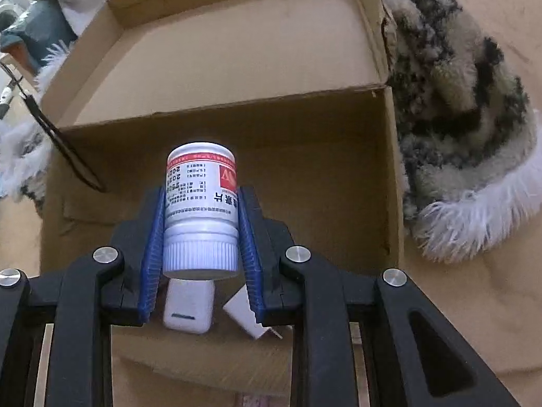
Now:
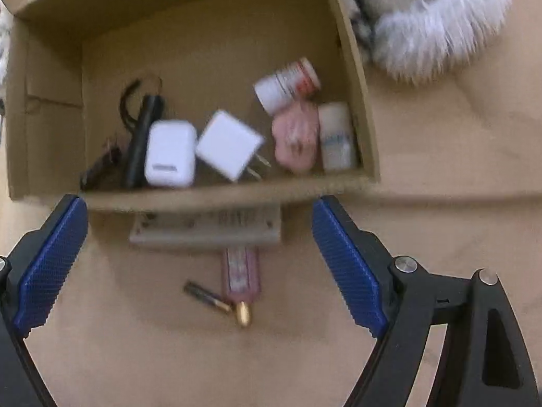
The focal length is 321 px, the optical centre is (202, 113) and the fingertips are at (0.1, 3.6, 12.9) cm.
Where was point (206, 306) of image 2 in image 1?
out of view
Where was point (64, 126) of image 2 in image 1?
[95, 244]
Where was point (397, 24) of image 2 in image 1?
[444, 212]
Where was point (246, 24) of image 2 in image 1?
[295, 184]
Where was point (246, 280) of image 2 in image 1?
out of view
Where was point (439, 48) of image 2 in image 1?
[476, 242]
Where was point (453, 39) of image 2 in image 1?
[491, 232]
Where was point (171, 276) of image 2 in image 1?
[187, 401]
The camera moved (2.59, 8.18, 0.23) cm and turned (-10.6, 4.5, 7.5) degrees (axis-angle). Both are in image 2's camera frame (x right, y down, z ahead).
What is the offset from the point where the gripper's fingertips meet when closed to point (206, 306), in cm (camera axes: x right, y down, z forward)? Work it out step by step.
In image 1: out of view, so can't triangulate
Depth ≈ 21.3 cm
Right of the camera ≈ 0.3 cm
Down from the camera ≈ 14.6 cm
From the fingertips = (right, down, depth) - fingertips = (0.3, 14.6, 21.3) - (0.1, 3.6, 12.9) = (0.2, 11.0, 8.4) cm
Is that point where the fingertips would close? no
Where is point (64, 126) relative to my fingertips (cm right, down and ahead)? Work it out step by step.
In image 1: (95, 244)
Lens distortion: too large to triangulate
Depth ≈ 31.7 cm
Right of the camera ≈ -14.5 cm
Down from the camera ≈ 1.3 cm
From the fingertips = (right, down, depth) - fingertips = (-14.5, 1.3, 31.7) - (0.1, 3.6, 12.9) = (-14.6, -2.3, 18.8) cm
Is that point where the fingertips would close? no
